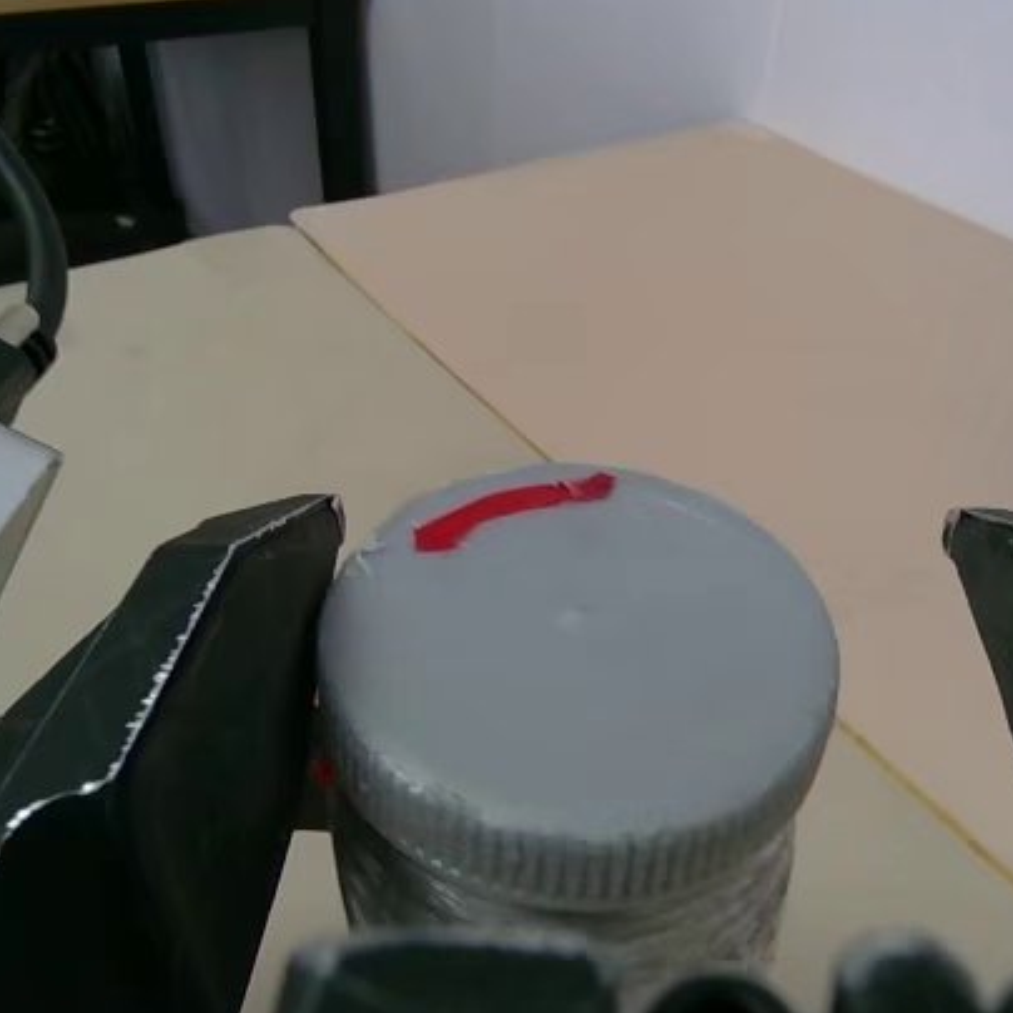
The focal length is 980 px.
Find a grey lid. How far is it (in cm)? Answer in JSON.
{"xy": [577, 703], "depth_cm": 7.6}
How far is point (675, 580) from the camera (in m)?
0.085
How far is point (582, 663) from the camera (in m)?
0.079
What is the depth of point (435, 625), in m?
0.077
